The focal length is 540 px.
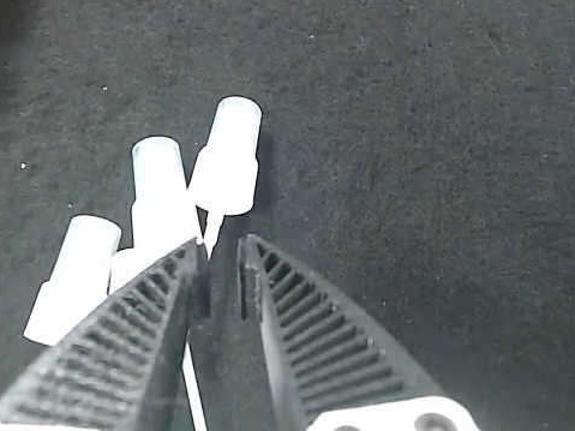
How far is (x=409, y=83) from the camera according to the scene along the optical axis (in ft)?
0.762

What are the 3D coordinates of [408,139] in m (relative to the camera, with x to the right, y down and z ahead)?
(0.049, -0.030, 0.221)

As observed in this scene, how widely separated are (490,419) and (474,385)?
0.010 m

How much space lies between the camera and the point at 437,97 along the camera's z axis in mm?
230

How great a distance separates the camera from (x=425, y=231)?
20.5 cm

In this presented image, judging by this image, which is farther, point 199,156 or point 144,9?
point 144,9

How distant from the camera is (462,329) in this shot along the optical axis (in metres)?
0.191

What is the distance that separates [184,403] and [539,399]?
11.3 centimetres

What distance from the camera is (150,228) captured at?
0.179m

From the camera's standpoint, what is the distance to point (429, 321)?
0.192m

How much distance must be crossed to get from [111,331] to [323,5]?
0.641 ft

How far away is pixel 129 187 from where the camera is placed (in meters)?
0.206

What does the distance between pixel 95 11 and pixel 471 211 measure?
0.185 metres

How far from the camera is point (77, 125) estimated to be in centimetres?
21.6

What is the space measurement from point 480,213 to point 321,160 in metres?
0.062

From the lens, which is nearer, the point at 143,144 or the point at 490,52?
the point at 143,144

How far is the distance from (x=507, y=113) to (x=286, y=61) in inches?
3.68

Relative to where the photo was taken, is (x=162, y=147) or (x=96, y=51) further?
(x=96, y=51)

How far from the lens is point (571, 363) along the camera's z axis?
0.618ft

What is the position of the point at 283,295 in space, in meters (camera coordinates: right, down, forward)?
(-0.001, 0.017, 0.119)

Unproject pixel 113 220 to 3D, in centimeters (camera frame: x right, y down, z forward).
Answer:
(-6.5, 0.2, 20.0)
